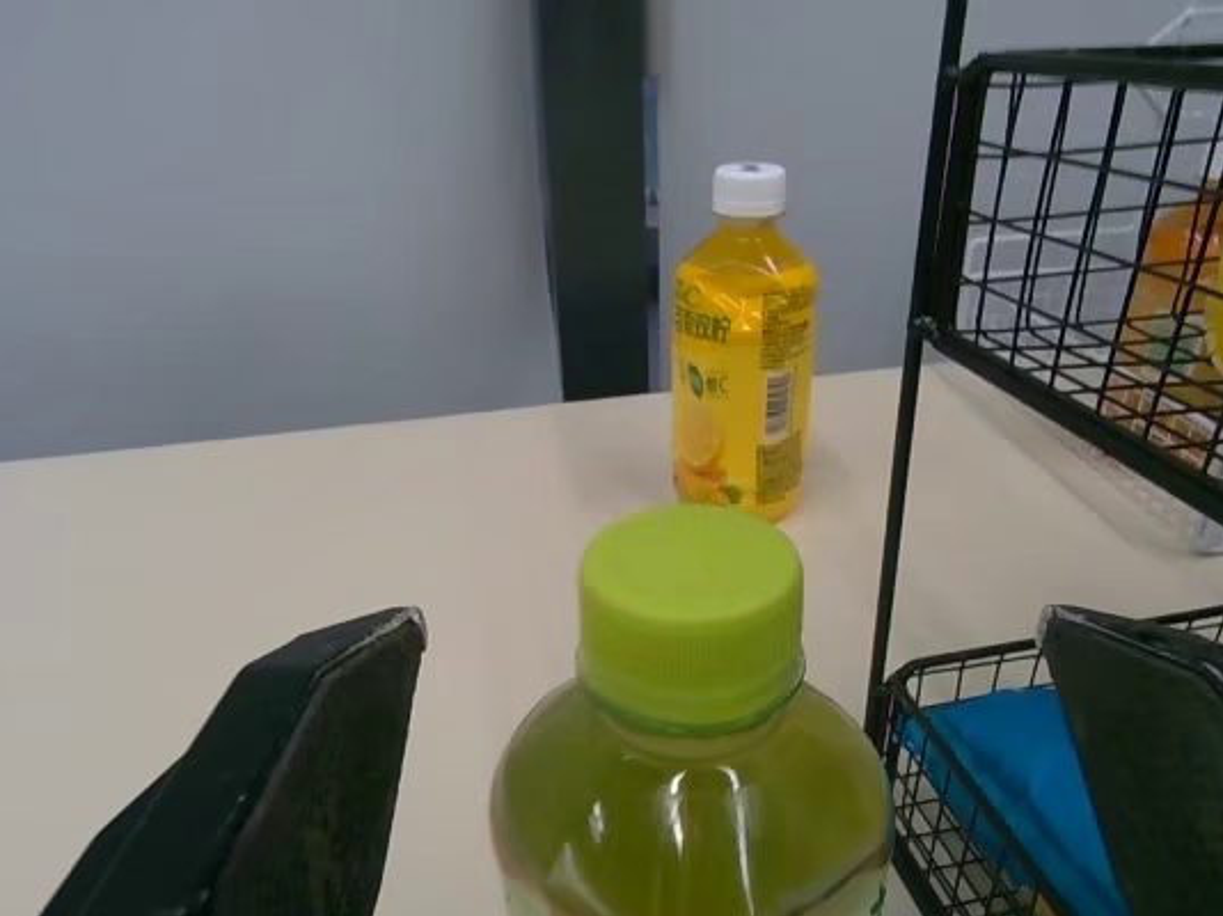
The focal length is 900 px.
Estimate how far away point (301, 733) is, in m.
0.069
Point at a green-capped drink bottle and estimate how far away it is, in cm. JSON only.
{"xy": [690, 846], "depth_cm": 12.1}
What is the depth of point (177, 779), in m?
0.064
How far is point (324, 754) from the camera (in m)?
0.072
